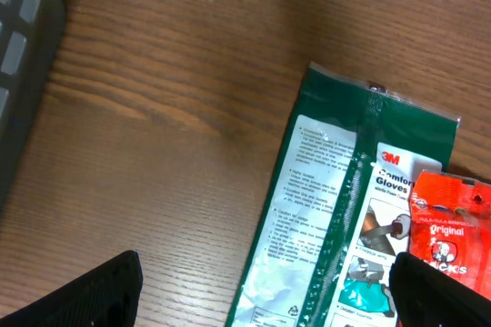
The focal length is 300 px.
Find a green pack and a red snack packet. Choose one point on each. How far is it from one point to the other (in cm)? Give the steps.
Green pack: pixel (364, 140), depth ≈ 24.4 cm
Red snack packet: pixel (476, 219), depth ≈ 22.7 cm
Offset in the image plane ≈ 10.4 cm
Depth offset = 24.4 − 22.7 = 1.7 cm
Distance = √(offset in the image plane² + depth offset²) = √(10.4² + 1.7²) = 10.5 cm
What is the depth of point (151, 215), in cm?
24.1
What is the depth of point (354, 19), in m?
0.257
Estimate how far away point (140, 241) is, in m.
0.240
